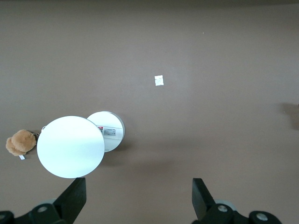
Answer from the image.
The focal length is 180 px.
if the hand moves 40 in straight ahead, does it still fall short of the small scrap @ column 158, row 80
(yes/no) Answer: no
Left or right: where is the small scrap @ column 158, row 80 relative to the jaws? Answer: right
